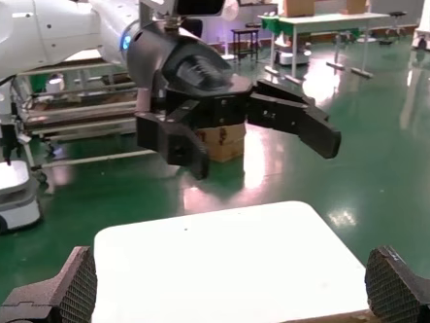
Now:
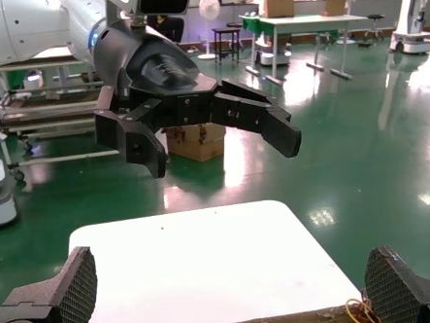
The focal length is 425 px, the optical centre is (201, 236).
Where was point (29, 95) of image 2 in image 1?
[51, 98]
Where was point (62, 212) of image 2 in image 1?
[84, 213]
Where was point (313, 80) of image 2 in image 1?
[333, 79]
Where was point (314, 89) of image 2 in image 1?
[334, 88]
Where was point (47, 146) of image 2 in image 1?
[68, 148]
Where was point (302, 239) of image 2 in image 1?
[328, 241]
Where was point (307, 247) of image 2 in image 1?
[332, 248]
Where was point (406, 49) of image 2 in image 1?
[429, 46]
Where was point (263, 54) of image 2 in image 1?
[282, 54]
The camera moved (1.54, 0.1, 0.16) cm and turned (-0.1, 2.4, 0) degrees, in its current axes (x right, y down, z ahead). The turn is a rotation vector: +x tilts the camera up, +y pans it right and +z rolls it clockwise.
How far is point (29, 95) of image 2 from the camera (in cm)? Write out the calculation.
Match in image 1: (51, 98)
Lens distortion: small
Corrected for the turn = (51, 98) rotated by (0.1, -2.4, 0) degrees = (31, 95)
Parallax in x = 31 - 29 = 2 px, too small to triangulate
Estimated depth ≈ 317.8 cm
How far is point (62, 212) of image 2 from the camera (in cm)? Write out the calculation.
Match in image 1: (84, 213)
Lens distortion: small
Corrected for the turn = (84, 213) rotated by (0.1, -2.4, 0) degrees = (65, 212)
Parallax in x = 65 - 62 = 3 px, too small to triangulate
Estimated depth ≈ 245.1 cm
